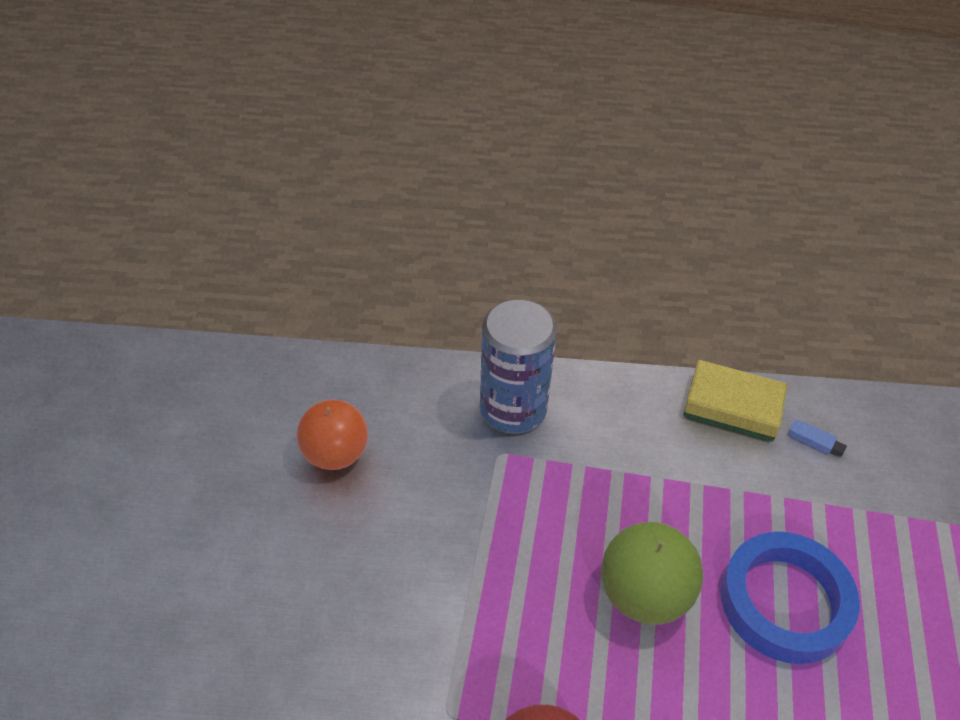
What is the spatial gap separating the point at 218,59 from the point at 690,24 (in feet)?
4.914

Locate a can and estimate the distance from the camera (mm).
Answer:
(516,365), 803 mm

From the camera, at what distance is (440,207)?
2.374 metres

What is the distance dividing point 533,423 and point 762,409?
8.57 inches

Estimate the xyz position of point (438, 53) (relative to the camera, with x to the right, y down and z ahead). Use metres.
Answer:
(-0.128, -0.946, 2.849)

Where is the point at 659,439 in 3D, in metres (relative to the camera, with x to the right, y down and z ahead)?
(0.172, 0.076, 0.883)

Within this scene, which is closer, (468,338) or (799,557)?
(799,557)

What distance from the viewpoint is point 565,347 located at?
2.068 m

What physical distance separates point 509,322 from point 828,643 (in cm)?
36.6

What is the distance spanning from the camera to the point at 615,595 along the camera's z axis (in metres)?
0.727

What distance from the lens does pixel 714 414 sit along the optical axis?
2.895ft

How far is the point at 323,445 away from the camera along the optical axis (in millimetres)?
811

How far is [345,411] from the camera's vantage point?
32.52 inches

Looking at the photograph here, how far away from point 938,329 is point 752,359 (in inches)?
18.13

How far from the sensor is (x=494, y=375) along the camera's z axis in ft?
2.708

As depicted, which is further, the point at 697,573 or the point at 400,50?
the point at 400,50

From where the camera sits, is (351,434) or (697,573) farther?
(351,434)

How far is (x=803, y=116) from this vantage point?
267.0cm
